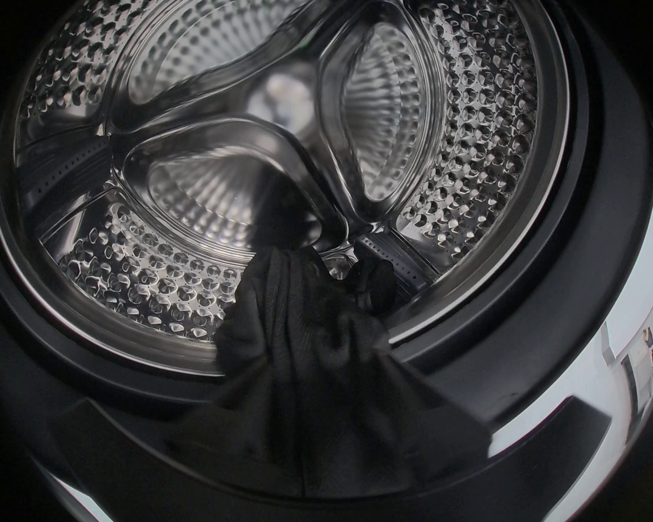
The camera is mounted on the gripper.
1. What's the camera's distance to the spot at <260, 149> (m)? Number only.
0.201
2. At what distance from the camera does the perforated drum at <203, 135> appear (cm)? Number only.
16.6
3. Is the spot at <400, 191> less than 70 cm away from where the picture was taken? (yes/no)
yes
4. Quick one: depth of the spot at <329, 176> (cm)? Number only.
24.6
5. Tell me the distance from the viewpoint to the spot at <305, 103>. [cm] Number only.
17.1
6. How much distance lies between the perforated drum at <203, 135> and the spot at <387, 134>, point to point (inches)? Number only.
10.5
